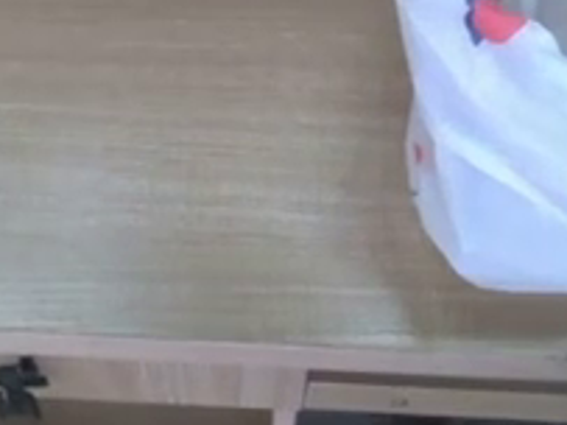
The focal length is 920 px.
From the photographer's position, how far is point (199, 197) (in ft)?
1.559

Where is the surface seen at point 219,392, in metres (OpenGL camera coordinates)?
(-0.038, -0.103, -0.543)

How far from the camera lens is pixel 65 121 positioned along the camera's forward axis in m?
0.493

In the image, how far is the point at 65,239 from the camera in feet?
1.502

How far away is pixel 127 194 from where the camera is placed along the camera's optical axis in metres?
0.473

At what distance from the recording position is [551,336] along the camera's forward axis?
451 millimetres

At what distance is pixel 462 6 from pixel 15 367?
0.286 meters

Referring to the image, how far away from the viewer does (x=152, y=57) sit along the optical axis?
0.518 metres

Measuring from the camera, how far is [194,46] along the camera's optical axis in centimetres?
52.5

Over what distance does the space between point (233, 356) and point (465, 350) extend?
109 millimetres

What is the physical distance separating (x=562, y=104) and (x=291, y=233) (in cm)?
15.2

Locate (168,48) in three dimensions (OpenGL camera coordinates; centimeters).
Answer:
(-6.6, 9.2, -52.2)

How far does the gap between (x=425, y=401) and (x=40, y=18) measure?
1.022 feet

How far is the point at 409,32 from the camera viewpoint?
0.394m

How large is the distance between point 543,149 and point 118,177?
21.2cm

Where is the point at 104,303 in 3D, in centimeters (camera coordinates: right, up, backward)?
(-8.6, -4.3, -44.3)

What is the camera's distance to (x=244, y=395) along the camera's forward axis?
0.547 m

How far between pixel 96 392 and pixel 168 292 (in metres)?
0.123
